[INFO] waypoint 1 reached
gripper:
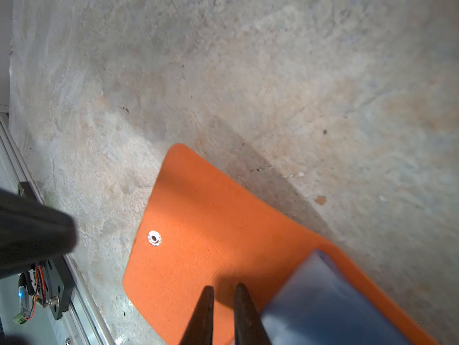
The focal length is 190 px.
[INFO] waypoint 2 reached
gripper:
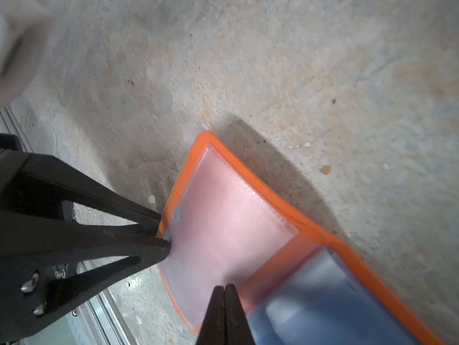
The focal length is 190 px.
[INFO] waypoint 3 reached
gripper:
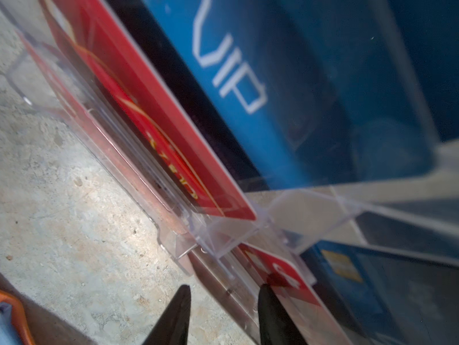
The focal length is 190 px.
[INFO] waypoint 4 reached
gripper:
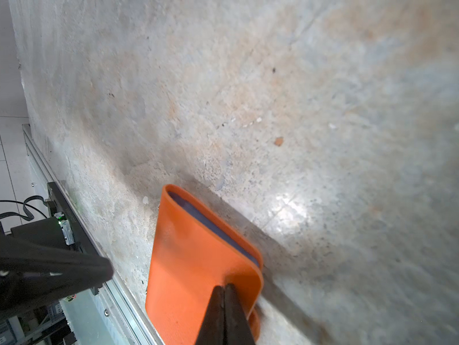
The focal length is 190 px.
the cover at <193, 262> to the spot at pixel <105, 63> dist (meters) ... 0.16
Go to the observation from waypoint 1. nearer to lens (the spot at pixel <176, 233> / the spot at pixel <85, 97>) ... spot at pixel <176, 233>
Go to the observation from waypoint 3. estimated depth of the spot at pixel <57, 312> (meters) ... 0.12
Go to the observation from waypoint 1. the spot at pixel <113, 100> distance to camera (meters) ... 0.16
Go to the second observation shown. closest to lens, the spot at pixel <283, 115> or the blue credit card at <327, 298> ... blue credit card at <327, 298>
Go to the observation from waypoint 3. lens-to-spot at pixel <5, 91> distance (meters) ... 0.10
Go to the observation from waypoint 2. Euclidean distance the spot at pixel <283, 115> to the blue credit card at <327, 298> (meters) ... 0.07
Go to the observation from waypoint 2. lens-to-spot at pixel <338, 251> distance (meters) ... 0.07
